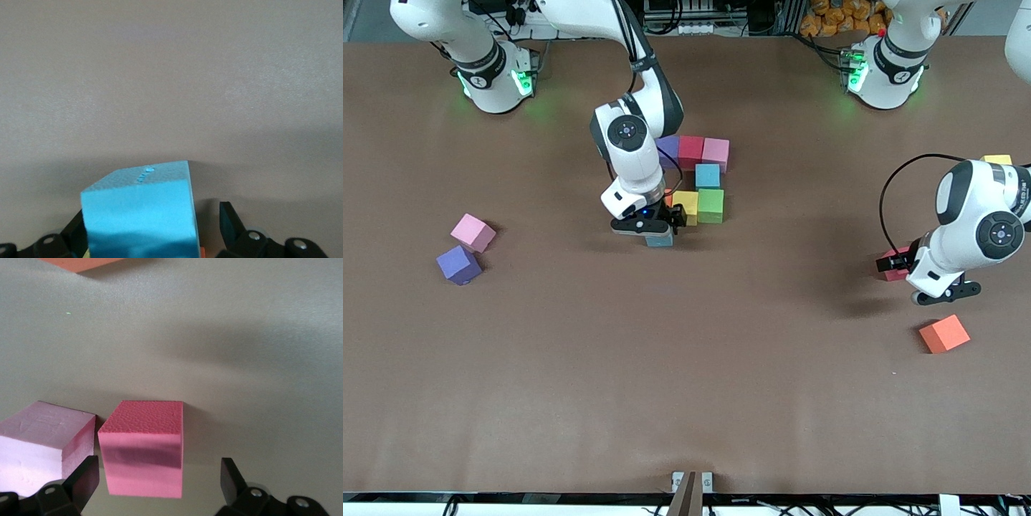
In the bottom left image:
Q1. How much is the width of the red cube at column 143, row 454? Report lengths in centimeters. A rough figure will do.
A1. 6

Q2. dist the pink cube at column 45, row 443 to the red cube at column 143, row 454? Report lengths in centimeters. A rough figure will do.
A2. 8

